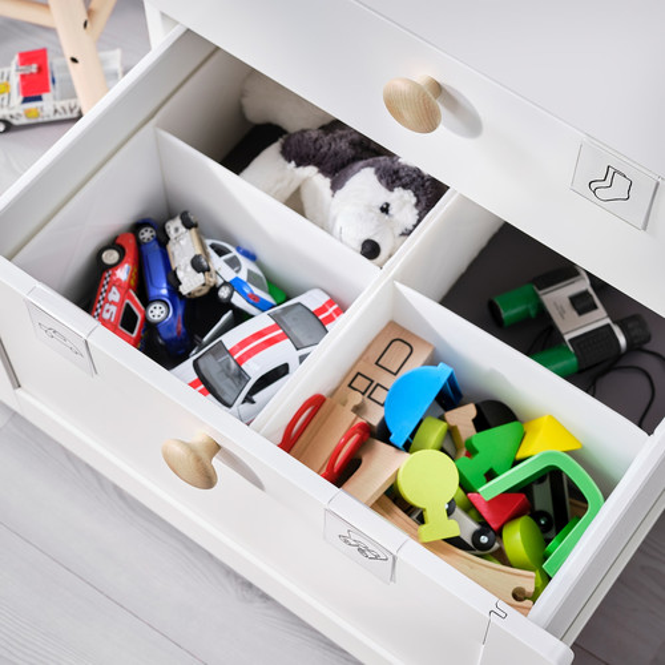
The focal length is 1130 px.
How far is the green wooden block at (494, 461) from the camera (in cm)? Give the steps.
Endpoints: (458, 474), (524, 430)
True size ≈ 8.1 cm
Size in the image = sqrt((524 - 458)^2 + (474 - 430)^2) = 79 px
Distance = focal length * true size / size in the image = 1130 * 8.1 / 79 = 115.9 cm
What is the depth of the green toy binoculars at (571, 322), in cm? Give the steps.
Endpoints: (489, 302), (650, 338)
True size ≈ 19.6 cm
Size in the image = sqrt((650 - 489)^2 + (338 - 302)^2) = 165 px
Distance = focal length * true size / size in the image = 1130 * 19.6 / 165 = 134.2 cm
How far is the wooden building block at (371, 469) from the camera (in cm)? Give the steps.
Endpoints: (389, 445), (359, 501)
True size ≈ 6.4 cm
Size in the image = sqrt((389 - 359)^2 + (501 - 445)^2) = 64 px
Distance = focal length * true size / size in the image = 1130 * 6.4 / 64 = 113.0 cm
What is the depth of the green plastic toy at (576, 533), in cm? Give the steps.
Endpoints: (488, 482), (560, 568)
True size ≈ 11.0 cm
Size in the image = sqrt((560 - 488)^2 + (568 - 482)^2) = 112 px
Distance = focal length * true size / size in the image = 1130 * 11.0 / 112 = 111.0 cm
